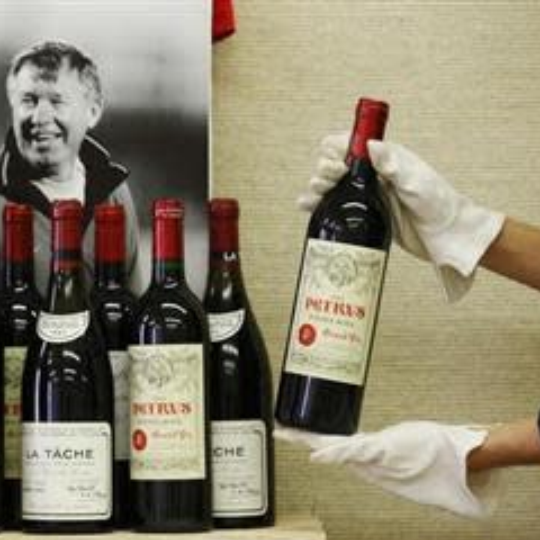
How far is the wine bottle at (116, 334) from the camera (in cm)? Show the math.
Edges: (114, 204), (114, 524)
Real size: about 34.3 cm
Size in the image = 524 - 204 = 320 px
Focal length: about 1710 px
Distance from the camera = focal length * real size / size in the image = 1710 * 34.3 / 320 = 183.3 cm
